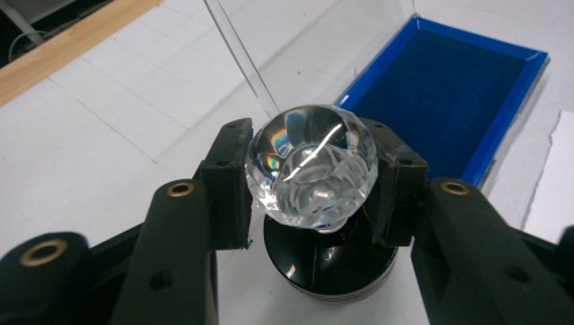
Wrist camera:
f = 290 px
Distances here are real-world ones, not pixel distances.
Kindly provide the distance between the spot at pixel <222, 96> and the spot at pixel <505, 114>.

~17.2 cm.

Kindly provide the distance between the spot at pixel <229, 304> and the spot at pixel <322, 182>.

~8.4 cm.

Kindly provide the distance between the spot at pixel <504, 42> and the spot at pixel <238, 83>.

~17.2 cm.

